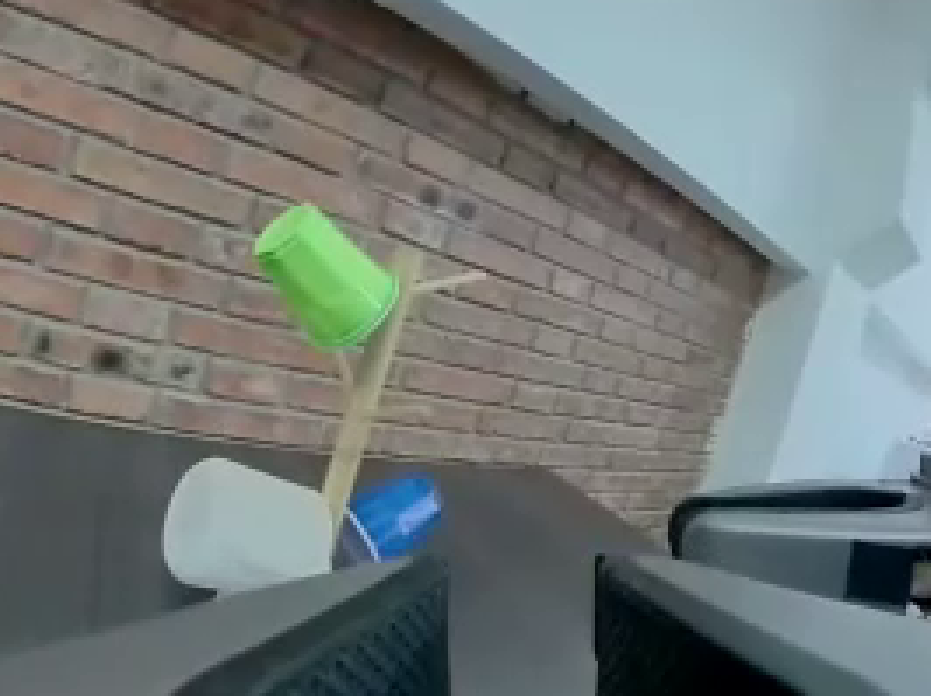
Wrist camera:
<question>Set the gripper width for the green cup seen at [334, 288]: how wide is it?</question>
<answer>5.5 cm</answer>
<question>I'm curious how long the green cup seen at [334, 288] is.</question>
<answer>9.2 cm</answer>
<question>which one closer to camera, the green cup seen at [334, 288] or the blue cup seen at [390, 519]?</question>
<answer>the green cup</answer>
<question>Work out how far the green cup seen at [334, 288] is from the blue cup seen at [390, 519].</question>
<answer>20.4 cm</answer>
